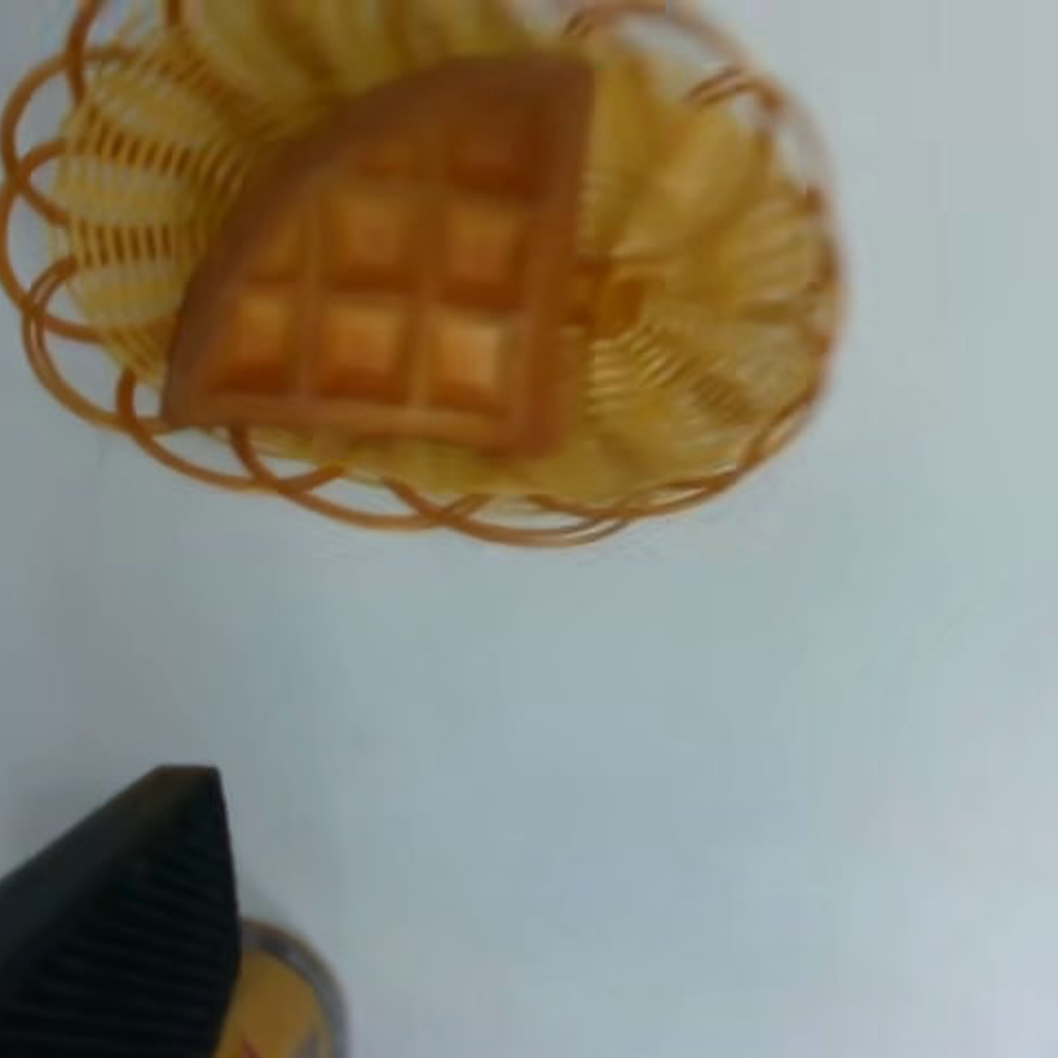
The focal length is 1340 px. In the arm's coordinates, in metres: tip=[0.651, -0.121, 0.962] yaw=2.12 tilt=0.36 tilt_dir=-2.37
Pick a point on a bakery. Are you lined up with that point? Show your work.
Bakery: at (400, 261)
Going straight down, the gripper lands at: (721, 611)
Offset right in the image ≈ -0.064 m
Offset up in the image ≈ 0.077 m
Image right, in the arm's axes = (cos(yaw), sin(yaw)) = (cos(2.12), sin(2.12)) = (-0.522, 0.853)
Image up, in the arm's axes = (-sin(yaw), cos(yaw)) = (-0.853, -0.522)
Move = offset right · image right + offset up · image up = -0.064 · (-0.522, 0.853) + 0.077 · (-0.853, -0.522) = (-0.032, -0.095) m
Target = tip + move = (0.651, -0.121) + (-0.032, -0.095) = (0.619, -0.216) m
Length of the move = √((-0.032)² + (-0.095)²) = 0.100 m
Lined up (within 0.02 m)? 0.100 ≥ 0.02, so no
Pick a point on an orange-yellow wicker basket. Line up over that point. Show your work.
Orange-yellow wicker basket: at (691, 331)
Going straight down, the gripper lands at: (721, 611)
Offset right in the image ≈ -0.008 m
Offset up in the image ≈ 0.068 m
Image right, in the arm's axes = (cos(yaw), sin(yaw)) = (cos(2.12), sin(2.12)) = (-0.522, 0.853)
Image up, in the arm's axes = (-sin(yaw), cos(yaw)) = (-0.853, -0.522)
Move = offset right · image right + offset up · image up = -0.008 · (-0.522, 0.853) + 0.068 · (-0.853, -0.522) = (-0.054, -0.042) m
Target = tip + move = (0.651, -0.121) + (-0.054, -0.042) = (0.597, -0.163) m
Length of the move = √((-0.054)² + (-0.042)²) = 0.068 m
Lined up to begin with (within 0.02 m)? 0.068 ≥ 0.02, so no
